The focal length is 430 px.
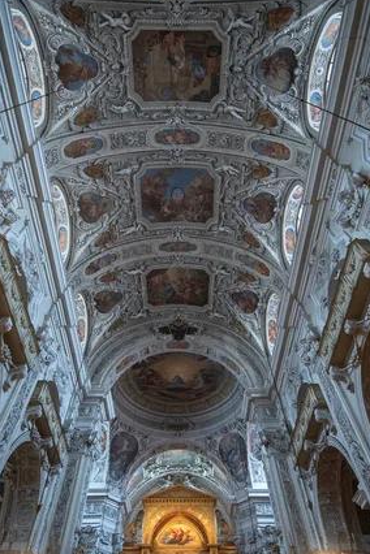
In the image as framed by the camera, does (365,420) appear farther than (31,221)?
No

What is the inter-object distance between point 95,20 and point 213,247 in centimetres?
874

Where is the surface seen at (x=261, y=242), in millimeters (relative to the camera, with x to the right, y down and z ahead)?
(2595, -1187, 14726)

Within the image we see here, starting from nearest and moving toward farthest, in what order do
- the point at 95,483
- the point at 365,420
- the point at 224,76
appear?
the point at 365,420
the point at 224,76
the point at 95,483

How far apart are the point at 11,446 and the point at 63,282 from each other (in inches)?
193

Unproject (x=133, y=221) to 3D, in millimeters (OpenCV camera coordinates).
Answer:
(-1821, -1960, 15085)

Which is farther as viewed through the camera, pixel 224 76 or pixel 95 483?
pixel 95 483

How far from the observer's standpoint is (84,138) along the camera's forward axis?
11.7m

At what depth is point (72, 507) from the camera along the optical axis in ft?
42.7

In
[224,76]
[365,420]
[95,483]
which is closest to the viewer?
[365,420]

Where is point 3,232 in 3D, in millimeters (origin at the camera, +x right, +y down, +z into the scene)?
(-3930, -975, 9176)

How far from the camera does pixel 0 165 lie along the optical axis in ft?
29.4

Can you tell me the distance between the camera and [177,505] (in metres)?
27.0

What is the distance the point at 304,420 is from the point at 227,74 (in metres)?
9.84

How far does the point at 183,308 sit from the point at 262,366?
13.9ft

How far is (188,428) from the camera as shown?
2570 cm

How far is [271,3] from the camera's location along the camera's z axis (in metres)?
9.45

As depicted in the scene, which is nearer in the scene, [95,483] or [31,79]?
[31,79]

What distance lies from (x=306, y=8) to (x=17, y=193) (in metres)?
7.69

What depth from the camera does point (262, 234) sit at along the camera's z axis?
1463 centimetres

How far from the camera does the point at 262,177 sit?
13140 mm

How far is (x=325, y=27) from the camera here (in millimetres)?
9648

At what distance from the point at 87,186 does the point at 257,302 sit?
8149 mm
